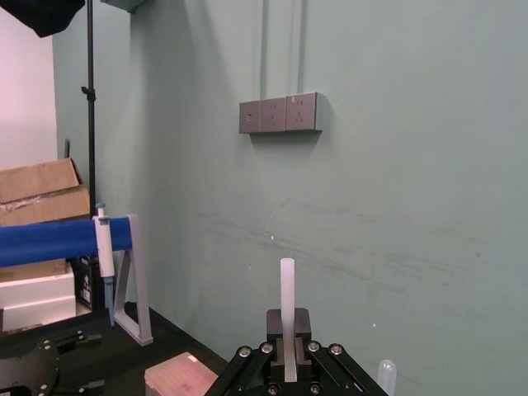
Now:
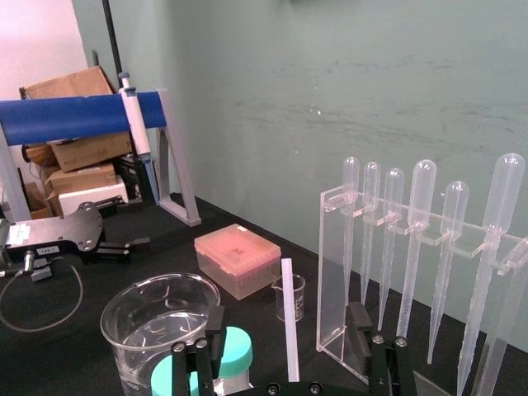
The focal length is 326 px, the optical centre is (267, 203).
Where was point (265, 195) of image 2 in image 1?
[218, 304]
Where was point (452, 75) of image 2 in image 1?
[377, 228]
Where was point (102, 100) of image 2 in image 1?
[76, 225]
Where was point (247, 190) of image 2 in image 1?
[200, 296]
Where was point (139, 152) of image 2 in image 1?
[103, 274]
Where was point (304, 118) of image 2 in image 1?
[258, 239]
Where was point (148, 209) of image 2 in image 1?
[99, 321]
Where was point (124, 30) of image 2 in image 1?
[102, 130]
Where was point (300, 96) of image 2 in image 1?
[256, 221]
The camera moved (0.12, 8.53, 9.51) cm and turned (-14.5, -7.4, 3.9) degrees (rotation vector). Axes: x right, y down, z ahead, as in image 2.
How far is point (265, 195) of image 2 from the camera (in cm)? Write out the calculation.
Same point in image 1: (218, 304)
Lens distortion: small
Corrected for the turn = (218, 304) rotated by (14.5, 7.4, -3.9) degrees = (266, 219)
Shift in y = 219 − 195 = 24 px
Pixels from centre = 219 − 203 = 16 px
Depth = (focal length × move down − pixels from centre × move ahead) / shift = (326 × 8.53 − 16 × 9.51) / 24 = (2780.78 − 152.16) / 24 = 2628.62 / 24 = 109.5 cm
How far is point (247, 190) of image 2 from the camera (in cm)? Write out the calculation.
Same point in image 1: (200, 296)
Lens distortion: small
Corrected for the turn = (200, 296) rotated by (14.5, 7.4, -3.9) degrees = (248, 213)
Shift in y = 213 − 190 = 23 px
Pixels from centre = 213 − 203 = 10 px
Depth = (focal length × move down − pixels from centre × move ahead) / shift = (326 × 8.53 − 10 × 9.51) / 23 = (2780.78 − 95.1) / 23 = 2685.68 / 23 = 116.8 cm
